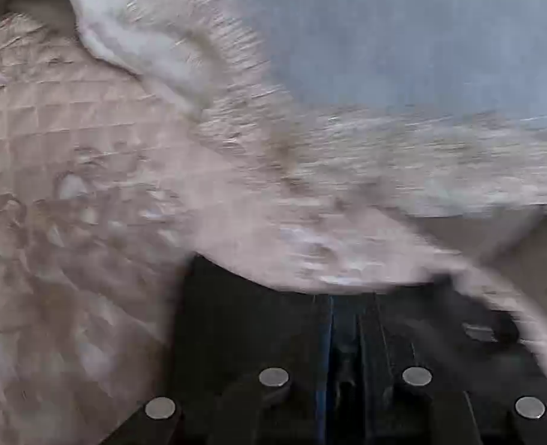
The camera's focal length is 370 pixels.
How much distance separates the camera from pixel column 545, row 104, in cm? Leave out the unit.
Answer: 28.4
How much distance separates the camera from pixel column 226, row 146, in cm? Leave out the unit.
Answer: 32.3
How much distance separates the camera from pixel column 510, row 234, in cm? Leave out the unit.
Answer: 41.8
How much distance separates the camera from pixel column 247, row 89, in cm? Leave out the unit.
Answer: 30.2
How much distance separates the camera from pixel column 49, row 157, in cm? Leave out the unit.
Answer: 23.1
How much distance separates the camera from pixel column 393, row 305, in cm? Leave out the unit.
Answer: 31.7
